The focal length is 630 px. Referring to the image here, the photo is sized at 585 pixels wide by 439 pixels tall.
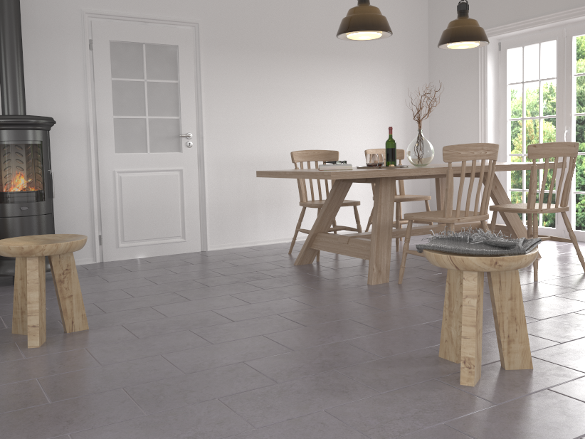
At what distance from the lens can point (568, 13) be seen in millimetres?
5495

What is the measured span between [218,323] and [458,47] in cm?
314

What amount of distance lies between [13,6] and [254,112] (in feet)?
7.42

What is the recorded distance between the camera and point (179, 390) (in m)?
2.36

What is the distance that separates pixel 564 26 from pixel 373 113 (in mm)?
2007

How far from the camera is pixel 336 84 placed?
253 inches

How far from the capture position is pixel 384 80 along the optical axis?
6742mm

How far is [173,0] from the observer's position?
18.0ft

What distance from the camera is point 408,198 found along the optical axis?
5.51 meters

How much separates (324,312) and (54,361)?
4.54 feet

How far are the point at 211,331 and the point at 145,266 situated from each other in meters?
2.10

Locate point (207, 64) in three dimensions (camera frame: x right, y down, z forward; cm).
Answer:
(-77, -141, 570)

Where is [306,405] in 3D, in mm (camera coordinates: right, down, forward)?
(48, 635, 2179)

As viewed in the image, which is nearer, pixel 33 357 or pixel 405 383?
pixel 405 383

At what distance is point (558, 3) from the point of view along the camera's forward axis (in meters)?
5.56

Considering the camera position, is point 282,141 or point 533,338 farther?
point 282,141

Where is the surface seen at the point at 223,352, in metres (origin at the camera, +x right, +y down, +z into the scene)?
(-0.30, 0.58, 2.79)

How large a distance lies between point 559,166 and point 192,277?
301cm

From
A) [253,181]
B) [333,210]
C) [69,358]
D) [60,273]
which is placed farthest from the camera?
[253,181]

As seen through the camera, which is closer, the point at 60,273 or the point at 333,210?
the point at 60,273

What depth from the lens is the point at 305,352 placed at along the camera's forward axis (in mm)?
2756

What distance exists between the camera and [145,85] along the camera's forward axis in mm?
5447

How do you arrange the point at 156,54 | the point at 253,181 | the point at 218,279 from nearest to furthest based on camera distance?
the point at 218,279 → the point at 156,54 → the point at 253,181
